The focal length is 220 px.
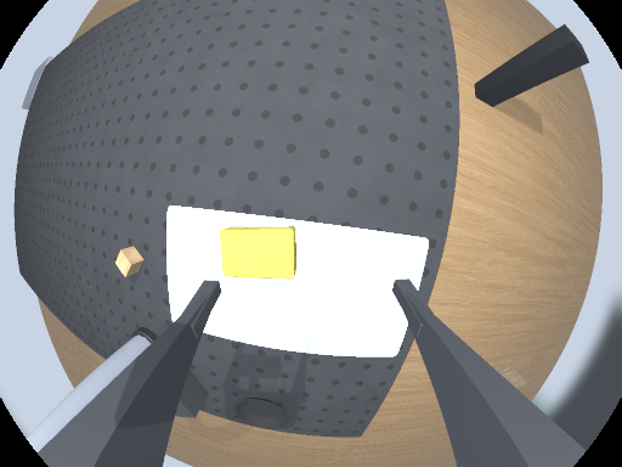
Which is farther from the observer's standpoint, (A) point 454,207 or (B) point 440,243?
(A) point 454,207

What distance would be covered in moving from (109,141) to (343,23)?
52.2 centimetres

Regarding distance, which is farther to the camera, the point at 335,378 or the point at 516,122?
the point at 516,122

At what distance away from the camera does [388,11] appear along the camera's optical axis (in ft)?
0.830

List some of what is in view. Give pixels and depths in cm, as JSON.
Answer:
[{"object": "sponge", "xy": [259, 252], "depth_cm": 27.7}, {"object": "block", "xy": [129, 260], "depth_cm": 29.1}, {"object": "bowl", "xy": [261, 412], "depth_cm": 36.5}]

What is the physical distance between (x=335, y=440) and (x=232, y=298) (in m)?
2.348

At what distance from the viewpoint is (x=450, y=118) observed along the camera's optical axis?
284 millimetres

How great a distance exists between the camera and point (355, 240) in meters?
0.313

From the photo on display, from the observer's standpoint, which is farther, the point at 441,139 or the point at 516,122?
the point at 516,122

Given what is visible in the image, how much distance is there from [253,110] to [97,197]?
1.300 feet

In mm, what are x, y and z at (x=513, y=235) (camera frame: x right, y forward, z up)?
(1594, 1199, -14)

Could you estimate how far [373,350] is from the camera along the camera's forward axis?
0.339m

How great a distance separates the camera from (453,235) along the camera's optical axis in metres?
1.211

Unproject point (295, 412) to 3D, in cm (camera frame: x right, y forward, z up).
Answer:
(-3.3, 36.7, -39.4)

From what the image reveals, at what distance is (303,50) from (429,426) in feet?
9.915

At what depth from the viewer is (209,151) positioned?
0.300 meters

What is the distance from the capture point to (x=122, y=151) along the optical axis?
0.299m

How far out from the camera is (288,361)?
345 mm
